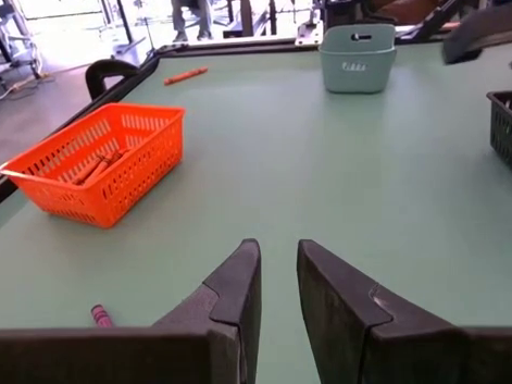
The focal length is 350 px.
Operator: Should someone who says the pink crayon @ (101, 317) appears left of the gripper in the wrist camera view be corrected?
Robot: no
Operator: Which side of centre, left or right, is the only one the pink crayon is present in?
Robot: left
